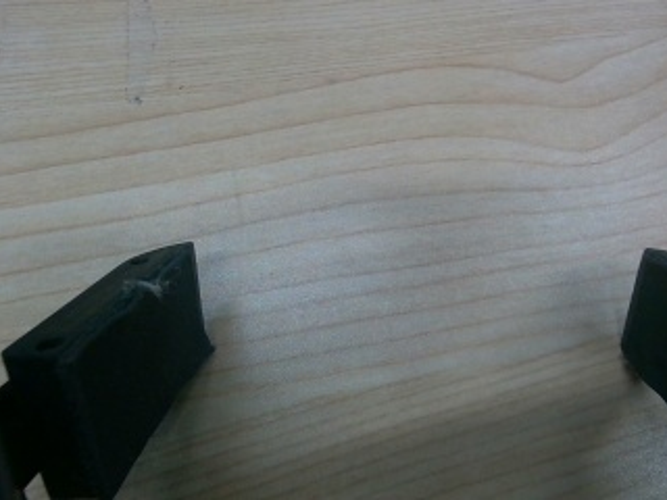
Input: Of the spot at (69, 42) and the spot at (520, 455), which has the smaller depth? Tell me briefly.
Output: The spot at (520, 455), by the look of it.
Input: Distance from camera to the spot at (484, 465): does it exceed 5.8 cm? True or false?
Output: True.
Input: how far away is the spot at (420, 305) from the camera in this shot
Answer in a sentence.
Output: Its depth is about 10.1 cm.
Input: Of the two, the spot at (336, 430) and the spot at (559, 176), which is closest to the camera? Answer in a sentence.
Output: The spot at (336, 430) is nearer the lens.
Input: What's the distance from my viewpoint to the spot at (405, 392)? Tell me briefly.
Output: About 9.3 cm from the camera.
